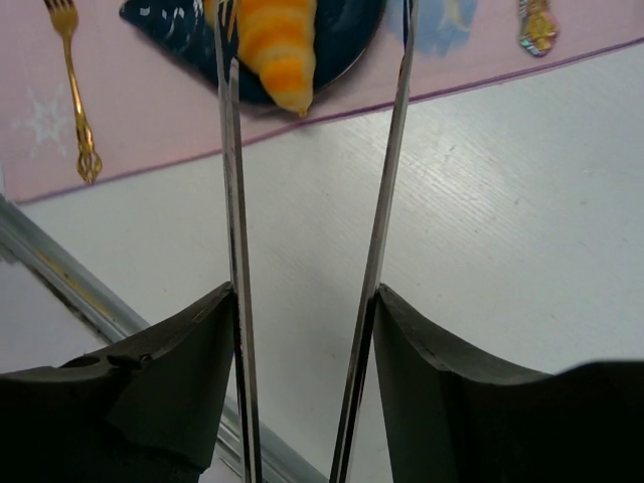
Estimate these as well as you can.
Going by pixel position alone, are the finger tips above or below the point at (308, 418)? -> above
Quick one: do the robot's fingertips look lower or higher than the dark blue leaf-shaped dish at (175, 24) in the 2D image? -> lower
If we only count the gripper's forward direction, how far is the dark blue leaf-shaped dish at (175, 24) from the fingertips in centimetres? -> 25.7
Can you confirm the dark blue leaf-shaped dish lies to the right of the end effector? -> no
